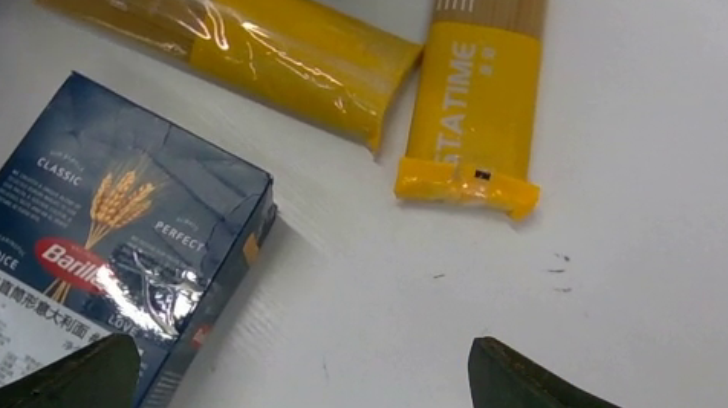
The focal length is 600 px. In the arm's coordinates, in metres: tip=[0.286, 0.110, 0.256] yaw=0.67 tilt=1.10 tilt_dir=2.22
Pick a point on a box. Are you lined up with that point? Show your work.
Box: pixel (83, 248)
Where the gripper would land, going straight down: (302, 389)
Gap right in the image ≈ -0.121 m
Gap up in the image ≈ 0.071 m
Image right, in the arm's axes = (cos(yaw), sin(yaw)) = (cos(0.67), sin(0.67)) = (0.784, 0.621)
Image up, in the arm's axes = (-sin(yaw), cos(yaw)) = (-0.621, 0.784)
Move = gap right × image right + gap up × image up = -0.121 × (0.784, 0.621) + 0.071 × (-0.621, 0.784) = (-0.139, -0.019) m
Goal = tip + move = (0.286, 0.110) + (-0.139, -0.019) = (0.147, 0.091) m
Length of the move = √((-0.139)² + (-0.019)²) = 0.140 m
Lined up (within 0.02 m)? 0.140 ≥ 0.02, so no
